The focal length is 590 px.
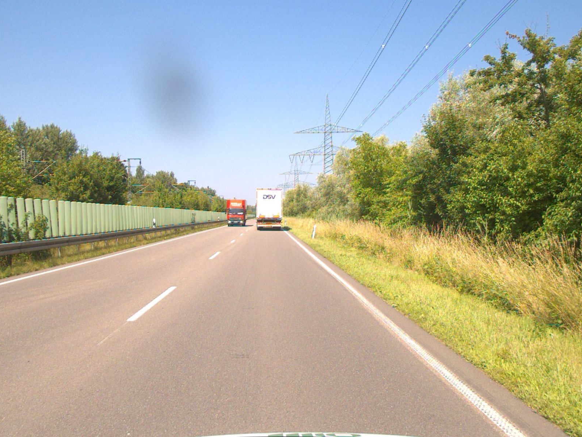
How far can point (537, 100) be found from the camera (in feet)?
70.1

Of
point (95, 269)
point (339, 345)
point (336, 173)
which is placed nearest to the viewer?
point (339, 345)

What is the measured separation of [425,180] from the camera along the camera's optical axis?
2598 cm

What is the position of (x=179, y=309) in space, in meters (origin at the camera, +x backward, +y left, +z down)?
(-9.66, 1.83, 1.43)

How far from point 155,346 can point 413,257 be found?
37.9 ft

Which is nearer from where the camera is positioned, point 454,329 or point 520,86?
point 454,329

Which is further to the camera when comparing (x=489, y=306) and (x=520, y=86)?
(x=520, y=86)

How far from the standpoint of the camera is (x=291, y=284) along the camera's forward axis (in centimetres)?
1325

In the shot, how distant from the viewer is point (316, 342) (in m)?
7.17

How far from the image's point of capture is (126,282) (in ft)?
43.7

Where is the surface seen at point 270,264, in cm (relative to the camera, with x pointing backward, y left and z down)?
(-1844, 63, 139)

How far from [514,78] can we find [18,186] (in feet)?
63.5

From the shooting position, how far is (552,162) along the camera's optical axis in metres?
15.3

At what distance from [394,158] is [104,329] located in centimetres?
3640

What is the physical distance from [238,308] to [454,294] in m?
4.70

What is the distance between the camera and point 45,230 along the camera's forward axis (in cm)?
1920

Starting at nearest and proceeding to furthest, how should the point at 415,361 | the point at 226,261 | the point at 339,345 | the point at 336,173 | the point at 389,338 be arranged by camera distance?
1. the point at 415,361
2. the point at 339,345
3. the point at 389,338
4. the point at 226,261
5. the point at 336,173

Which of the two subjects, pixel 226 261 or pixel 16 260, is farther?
pixel 226 261

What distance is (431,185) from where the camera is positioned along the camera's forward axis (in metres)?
24.9

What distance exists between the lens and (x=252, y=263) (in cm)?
1892

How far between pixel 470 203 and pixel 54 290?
41.5ft

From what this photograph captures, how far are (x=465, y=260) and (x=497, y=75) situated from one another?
40.0 feet

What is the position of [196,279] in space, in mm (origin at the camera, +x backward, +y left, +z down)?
(-14208, 2292, 1420)
